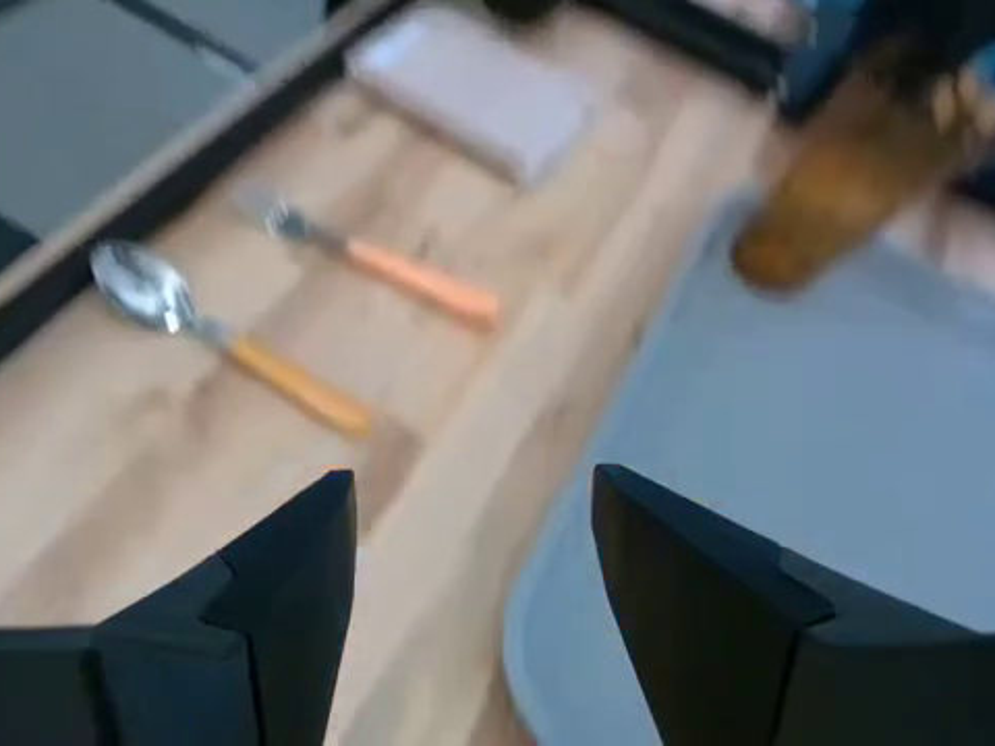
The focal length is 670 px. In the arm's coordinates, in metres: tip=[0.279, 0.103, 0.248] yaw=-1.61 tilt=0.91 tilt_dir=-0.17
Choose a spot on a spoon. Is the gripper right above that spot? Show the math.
Spoon: pixel (139, 280)
Going straight down, the gripper lands at: (345, 693)
Offset right in the picture ≈ -0.140 m
Offset up in the picture ≈ 0.222 m
Picture right, in the arm's axes = (cos(yaw), sin(yaw)) = (cos(-1.61), sin(-1.61)) = (-0.039, -0.999)
Picture up, in the arm's axes = (-sin(yaw), cos(yaw)) = (0.999, -0.039)
Move = offset right × picture right + offset up × picture up = -0.140 × (-0.039, -0.999) + 0.222 × (0.999, -0.039) = (0.227, 0.131) m
Target = tip + move = (0.279, 0.103) + (0.227, 0.131) = (0.506, 0.234) m
Length of the move = √(0.227² + 0.131²) = 0.262 m
Lined up (within 0.02 m)? 0.262 ≥ 0.02, so no
